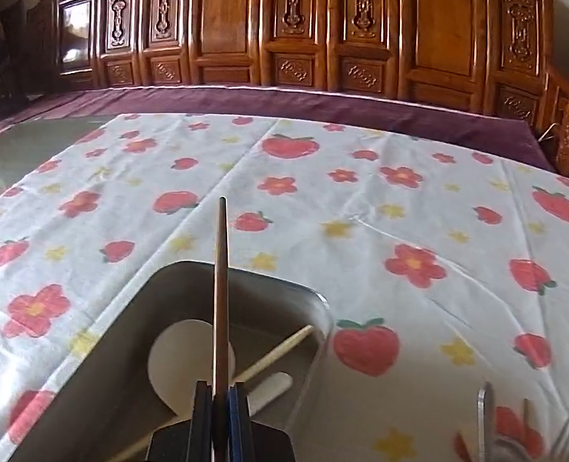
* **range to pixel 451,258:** 0.357 m
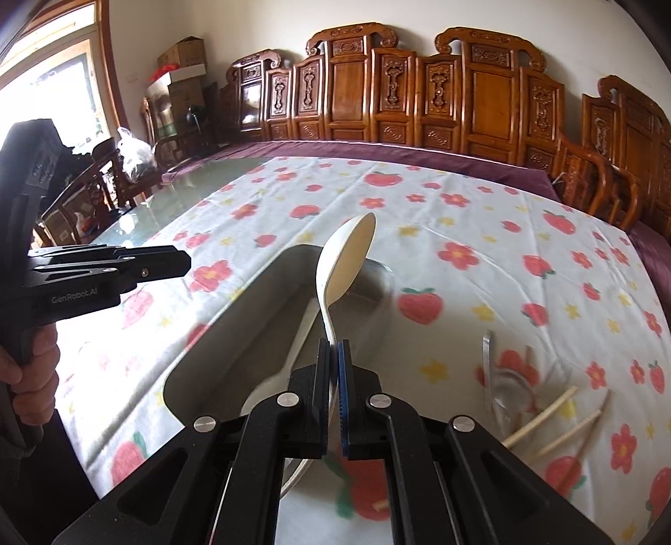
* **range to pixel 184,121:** 1.438 m
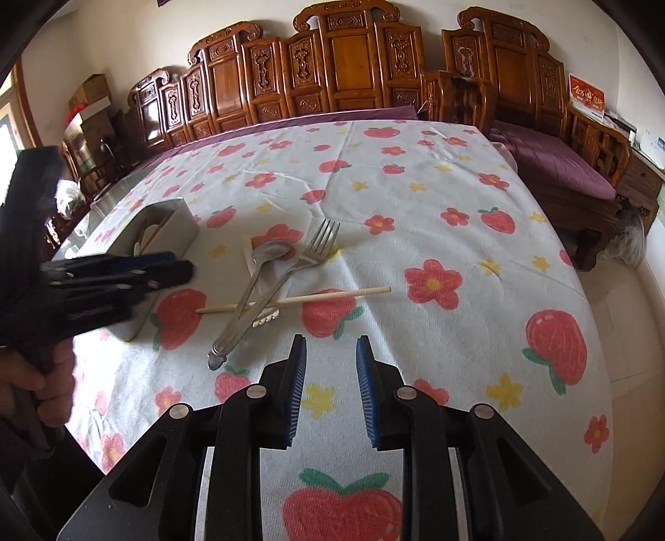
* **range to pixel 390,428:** 0.064 m
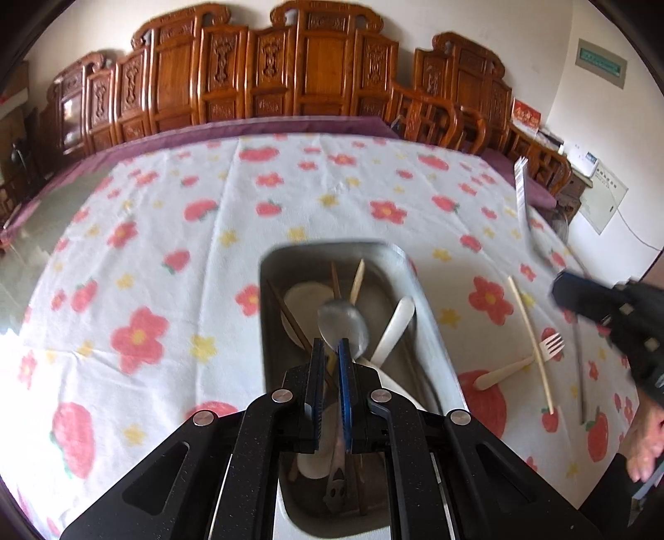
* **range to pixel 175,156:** 0.426 m
